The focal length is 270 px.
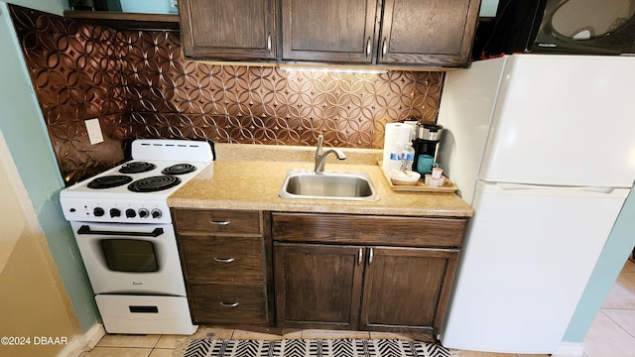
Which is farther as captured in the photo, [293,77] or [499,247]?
[293,77]

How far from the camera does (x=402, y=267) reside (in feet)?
4.61

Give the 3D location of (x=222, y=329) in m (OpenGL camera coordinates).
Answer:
(-0.60, -0.96, -1.71)

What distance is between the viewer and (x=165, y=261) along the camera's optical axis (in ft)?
4.63

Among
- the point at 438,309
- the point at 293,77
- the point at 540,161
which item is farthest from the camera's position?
the point at 293,77

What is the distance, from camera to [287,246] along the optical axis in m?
1.38

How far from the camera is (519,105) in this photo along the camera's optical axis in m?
1.10

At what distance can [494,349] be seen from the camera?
5.03ft

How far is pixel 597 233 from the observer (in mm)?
1263

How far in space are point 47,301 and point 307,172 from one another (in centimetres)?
149

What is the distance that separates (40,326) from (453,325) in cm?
212

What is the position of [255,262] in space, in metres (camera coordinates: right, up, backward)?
(-0.33, -0.45, -1.42)

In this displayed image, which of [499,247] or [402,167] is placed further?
[402,167]

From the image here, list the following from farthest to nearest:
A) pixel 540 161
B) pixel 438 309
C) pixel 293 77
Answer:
pixel 293 77
pixel 438 309
pixel 540 161

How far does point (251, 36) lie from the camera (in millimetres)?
1347

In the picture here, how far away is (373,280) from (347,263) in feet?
0.57

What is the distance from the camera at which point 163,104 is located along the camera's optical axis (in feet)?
5.99

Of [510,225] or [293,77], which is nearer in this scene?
[510,225]

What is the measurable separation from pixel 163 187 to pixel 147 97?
80 cm

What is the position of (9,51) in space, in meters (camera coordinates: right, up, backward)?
(-1.31, 0.54, -1.14)

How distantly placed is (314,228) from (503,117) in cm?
97

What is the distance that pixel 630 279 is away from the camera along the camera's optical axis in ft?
7.53

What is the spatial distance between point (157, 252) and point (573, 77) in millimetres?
2031
